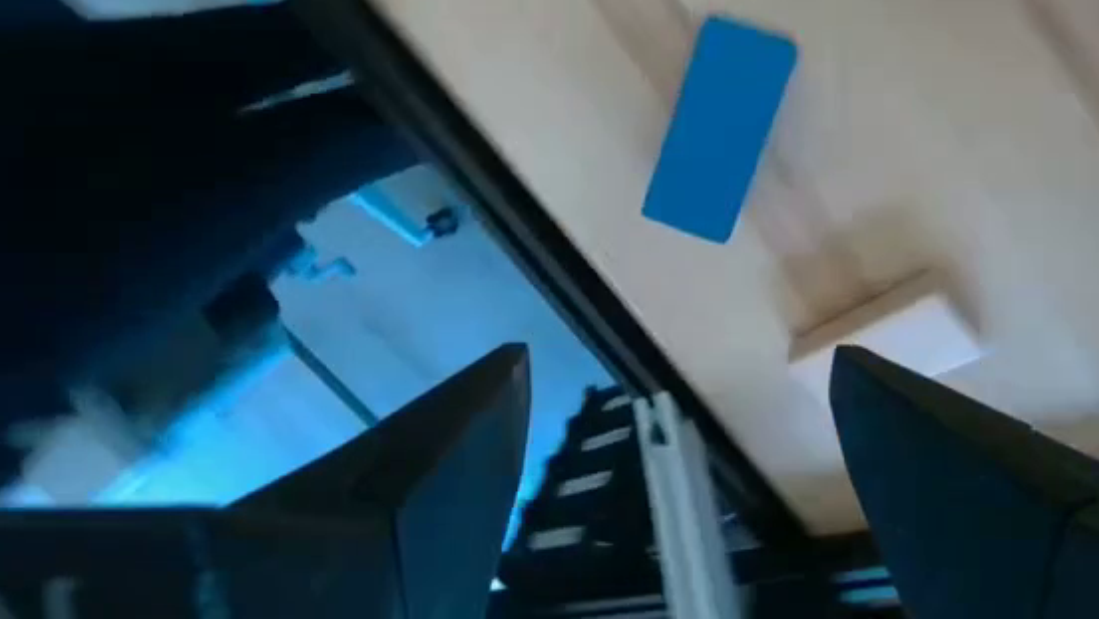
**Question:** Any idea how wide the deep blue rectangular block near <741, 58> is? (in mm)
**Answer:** 29 millimetres.

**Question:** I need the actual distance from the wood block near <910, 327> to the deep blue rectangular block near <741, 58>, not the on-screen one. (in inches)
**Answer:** 4.3 inches.

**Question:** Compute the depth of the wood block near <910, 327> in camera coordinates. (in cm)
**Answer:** 22.6 centimetres.

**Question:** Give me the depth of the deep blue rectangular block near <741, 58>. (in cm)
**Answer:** 20.0 centimetres.

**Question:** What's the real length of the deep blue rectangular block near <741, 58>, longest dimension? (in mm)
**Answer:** 67 millimetres.

